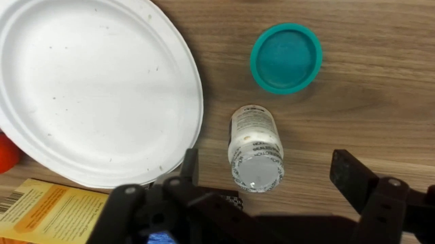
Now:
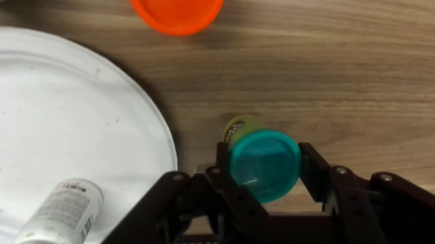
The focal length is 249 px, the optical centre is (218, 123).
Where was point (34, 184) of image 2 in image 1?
[85, 118]
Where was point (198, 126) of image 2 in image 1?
[231, 79]
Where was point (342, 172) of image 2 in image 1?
on the gripper
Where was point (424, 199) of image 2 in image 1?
on the gripper
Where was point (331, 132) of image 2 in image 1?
[361, 98]
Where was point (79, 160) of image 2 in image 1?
[123, 99]
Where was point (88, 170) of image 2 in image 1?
[130, 110]
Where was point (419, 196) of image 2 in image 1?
on the gripper
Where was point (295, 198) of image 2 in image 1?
[317, 164]
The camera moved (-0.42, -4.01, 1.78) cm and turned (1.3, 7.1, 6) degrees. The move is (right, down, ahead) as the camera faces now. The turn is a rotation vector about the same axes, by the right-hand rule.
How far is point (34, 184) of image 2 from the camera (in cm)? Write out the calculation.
In image 1: (85, 118)
Lens distortion: small
Without the rotation = (85, 118) rotated by (-1.3, -7.1, -6) degrees = (43, 140)
Parallax in y = 140 − 184 = -44 px
Pixels from centre = 140 − 123 = 17 px
Depth = (focal length × move down − pixels from centre × move ahead) ÷ parallax = (249 × (-4.01) − 17 × 1.78) ÷ (-44) = (-998.49 − 30.26) ÷ (-44) = -1028.75 ÷ (-44) = 23.4 cm
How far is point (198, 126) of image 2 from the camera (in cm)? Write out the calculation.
In image 1: (231, 79)
Lens distortion: small
Without the rotation = (231, 79) rotated by (-1.3, -7.1, -6) degrees = (196, 85)
Parallax in y = 85 − 126 = -41 px
Pixels from centre = 85 − 123 = -38 px
Depth = (focal length × move down − pixels from centre × move ahead) ÷ parallax = (249 × (-4.01) − (-38) × 1.78) ÷ (-41) = (-998.49 − (-67.64)) ÷ (-41) = -930.85 ÷ (-41) = 22.7 cm
